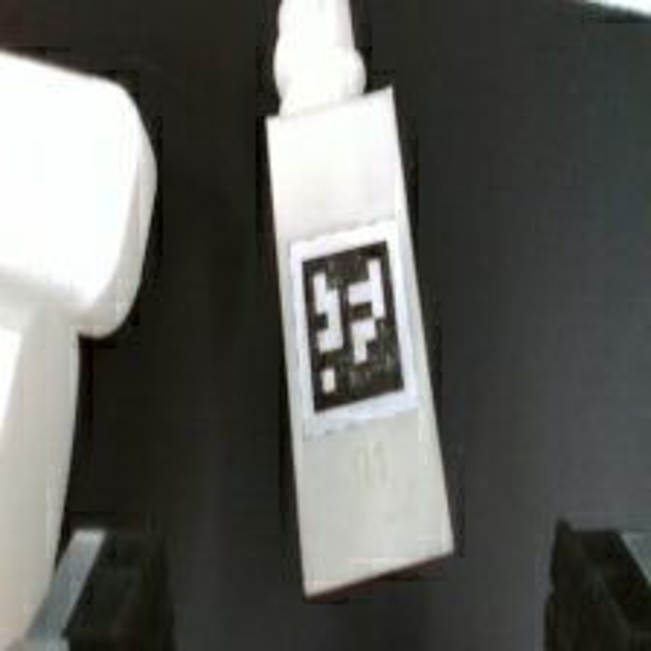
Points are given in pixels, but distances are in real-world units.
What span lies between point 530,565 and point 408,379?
0.172 ft

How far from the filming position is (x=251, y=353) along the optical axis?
0.128m

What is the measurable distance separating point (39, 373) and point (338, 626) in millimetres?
78

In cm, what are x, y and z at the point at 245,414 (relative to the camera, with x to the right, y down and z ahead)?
(-2.3, 1.4, 12.5)

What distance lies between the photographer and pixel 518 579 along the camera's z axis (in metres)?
0.120

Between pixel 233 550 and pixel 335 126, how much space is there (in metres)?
0.066

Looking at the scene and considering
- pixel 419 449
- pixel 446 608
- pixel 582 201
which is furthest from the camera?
pixel 582 201

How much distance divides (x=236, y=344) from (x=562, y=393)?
3.59 inches

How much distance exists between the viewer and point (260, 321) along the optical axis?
0.424ft

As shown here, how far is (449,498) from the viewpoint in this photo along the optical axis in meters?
0.123

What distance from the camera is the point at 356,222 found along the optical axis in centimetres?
10.3

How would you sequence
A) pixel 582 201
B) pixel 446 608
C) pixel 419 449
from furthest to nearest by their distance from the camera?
pixel 582 201 > pixel 446 608 > pixel 419 449

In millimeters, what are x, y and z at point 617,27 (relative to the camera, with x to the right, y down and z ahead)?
(93, -54, 149)

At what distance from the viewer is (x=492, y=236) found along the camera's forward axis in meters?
0.136

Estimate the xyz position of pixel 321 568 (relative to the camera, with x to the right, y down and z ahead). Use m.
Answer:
(-0.002, 0.027, 0.089)

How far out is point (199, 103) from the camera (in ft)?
0.458

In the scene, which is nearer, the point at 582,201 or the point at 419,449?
the point at 419,449

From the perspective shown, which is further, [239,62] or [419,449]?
[239,62]

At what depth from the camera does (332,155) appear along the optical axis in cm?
10.5

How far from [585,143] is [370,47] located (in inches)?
2.69

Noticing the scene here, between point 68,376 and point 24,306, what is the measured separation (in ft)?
0.051

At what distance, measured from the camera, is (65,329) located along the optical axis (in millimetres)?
110

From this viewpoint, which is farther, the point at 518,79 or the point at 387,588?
the point at 518,79
